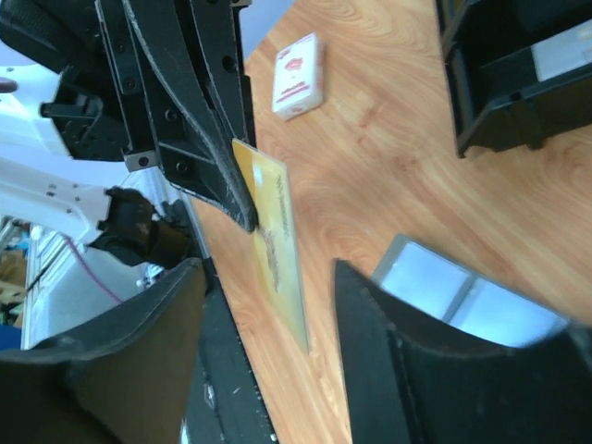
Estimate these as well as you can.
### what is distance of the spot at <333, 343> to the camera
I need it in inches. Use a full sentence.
From the lens, the spot at <333, 343> is about 15.6 in away.

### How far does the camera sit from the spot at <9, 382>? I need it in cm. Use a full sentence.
The distance from the camera to the spot at <9, 382> is 4.3 cm.

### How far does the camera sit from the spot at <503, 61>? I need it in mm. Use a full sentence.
The distance between the lens and the spot at <503, 61> is 386 mm.

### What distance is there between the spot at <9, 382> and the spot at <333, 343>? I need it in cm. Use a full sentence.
The straight-line distance between the spot at <9, 382> and the spot at <333, 343> is 37.4 cm.

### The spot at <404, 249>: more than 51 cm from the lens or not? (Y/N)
N

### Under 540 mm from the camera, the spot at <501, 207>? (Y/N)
Y

